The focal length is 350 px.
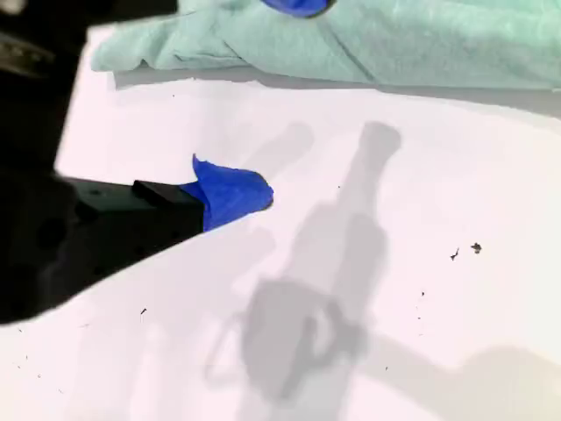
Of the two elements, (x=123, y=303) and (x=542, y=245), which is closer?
(x=542, y=245)

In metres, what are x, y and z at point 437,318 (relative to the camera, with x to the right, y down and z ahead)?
(0.056, 0.038, 0.125)

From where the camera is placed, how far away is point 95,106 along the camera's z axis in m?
0.28

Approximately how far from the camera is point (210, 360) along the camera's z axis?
18.0 centimetres

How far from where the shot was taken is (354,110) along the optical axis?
163 mm

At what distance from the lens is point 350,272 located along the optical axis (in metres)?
0.15

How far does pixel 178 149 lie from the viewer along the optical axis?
0.747ft

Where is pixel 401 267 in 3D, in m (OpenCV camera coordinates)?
(0.046, 0.020, 0.136)

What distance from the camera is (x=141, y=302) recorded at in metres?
0.22

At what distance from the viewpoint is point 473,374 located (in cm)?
11.5

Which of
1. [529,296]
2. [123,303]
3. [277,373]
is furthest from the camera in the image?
[123,303]

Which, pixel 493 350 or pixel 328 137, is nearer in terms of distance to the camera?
pixel 493 350

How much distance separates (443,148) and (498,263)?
0.05m

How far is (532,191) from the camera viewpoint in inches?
4.58

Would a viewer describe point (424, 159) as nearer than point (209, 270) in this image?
Yes

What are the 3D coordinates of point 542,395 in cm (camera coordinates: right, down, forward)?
(7.9, 5.5, 10.4)

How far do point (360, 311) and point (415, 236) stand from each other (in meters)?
0.04

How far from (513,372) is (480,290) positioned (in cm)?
2.6

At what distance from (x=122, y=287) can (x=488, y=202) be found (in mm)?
216

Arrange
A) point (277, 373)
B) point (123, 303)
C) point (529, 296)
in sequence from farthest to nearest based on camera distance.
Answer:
point (123, 303), point (277, 373), point (529, 296)

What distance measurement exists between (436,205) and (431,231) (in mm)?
10

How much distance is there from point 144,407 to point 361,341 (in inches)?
5.50

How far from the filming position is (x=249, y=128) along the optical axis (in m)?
0.20
